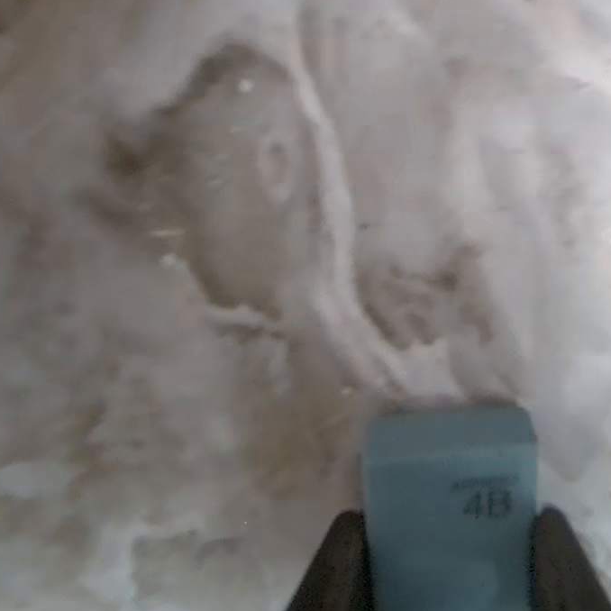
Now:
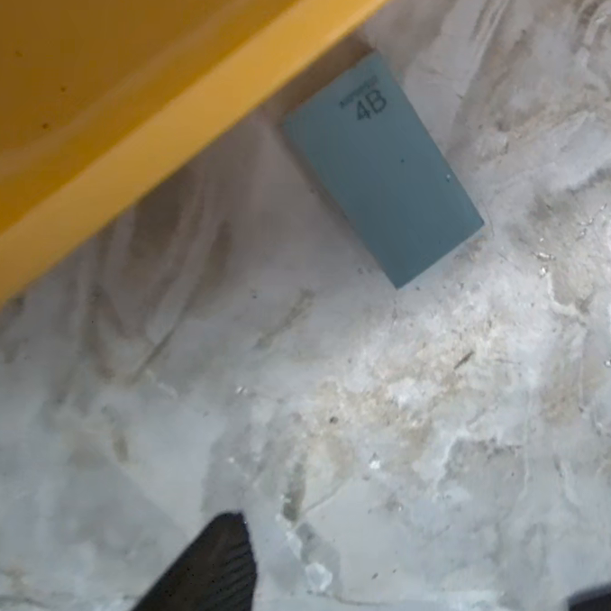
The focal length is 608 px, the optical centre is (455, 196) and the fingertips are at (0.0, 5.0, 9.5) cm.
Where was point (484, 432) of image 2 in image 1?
[173, 523]
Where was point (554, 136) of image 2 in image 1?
[95, 19]
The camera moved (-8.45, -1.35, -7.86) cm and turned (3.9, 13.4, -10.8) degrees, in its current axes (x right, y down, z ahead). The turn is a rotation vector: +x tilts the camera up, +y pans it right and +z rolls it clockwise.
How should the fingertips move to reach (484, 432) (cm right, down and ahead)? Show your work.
Match in image 1: (173, 523)
Lens distortion: small
With the camera's turn undone = (173, 523) rotated by (-3.9, -13.4, 10.8) degrees = (-120, 554)
Parallax in x = -120 - 484 = -604 px
Pixels from centre = -120 - 455 = -575 px
Depth = (focal length * move right - pixels from centre * move ahead) / parallax = (608 * (-8.45) - (-575) * (-7.86)) / (-604) = (-5137.6 - 4519.5) / (-604) = -9657.1 / (-604) = 16.0 cm
Right of the camera: about 0.8 cm
Down from the camera: about 5.8 cm
From the fingertips = (right, down, depth) - fingertips = (0.8, 5.8, 16.0) - (0.0, 5.0, 9.5) = (0.8, 0.8, 6.5) cm
Between the fingers? no
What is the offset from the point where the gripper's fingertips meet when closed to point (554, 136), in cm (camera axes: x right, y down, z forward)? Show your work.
Match in image 1: (95, 19)
Lens distortion: small
With the camera's turn undone = (95, 19) rotated by (-3.9, -13.4, 10.8) degrees = (-73, -54)
Parallax in x = -73 - 554 = -627 px
Pixels from centre = -73 - 455 = -528 px
Depth = (focal length * move right - pixels from centre * move ahead) / parallax = (608 * (-8.45) - (-528) * (-7.86)) / (-627) = (-5137.6 - 4150.08) / (-627) = -9287.68 / (-627) = 14.8 cm
Right of the camera = (x - centre x) * depth / focal length = (554 - 455) * 14.8 / 608 = 2.4 cm
Down from the camera = (y - centre y) * depth / focal length = (136 - 196) * 14.8 / 608 = -1.5 cm
From the fingertips = (right, down, depth) - fingertips = (2.4, -1.5, 14.8) - (0.0, 5.0, 9.5) = (2.4, -6.5, 5.3) cm
Between the fingers? no
